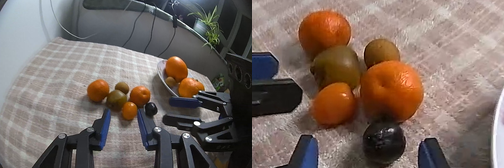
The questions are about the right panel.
To grasp the dark plum at [384, 141], the gripper must open about 2.4 cm.
The distance between the lens and the dark plum at [384, 141] is 15.1 cm.
